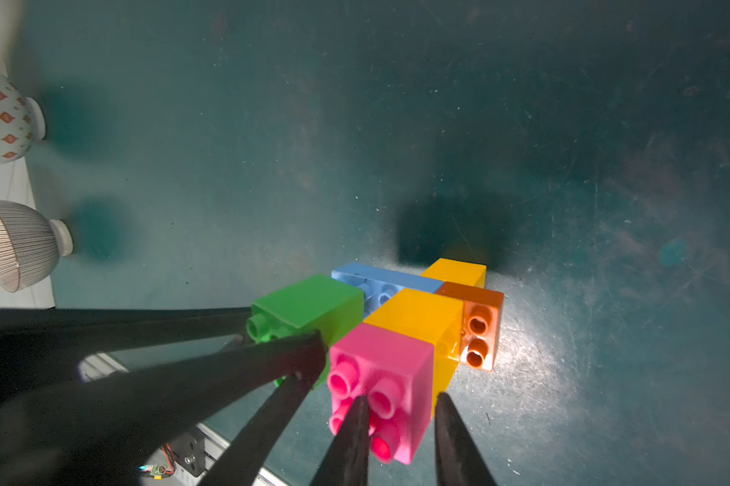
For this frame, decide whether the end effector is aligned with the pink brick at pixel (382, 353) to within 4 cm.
Yes
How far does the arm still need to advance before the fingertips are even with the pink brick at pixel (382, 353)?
0.6 cm
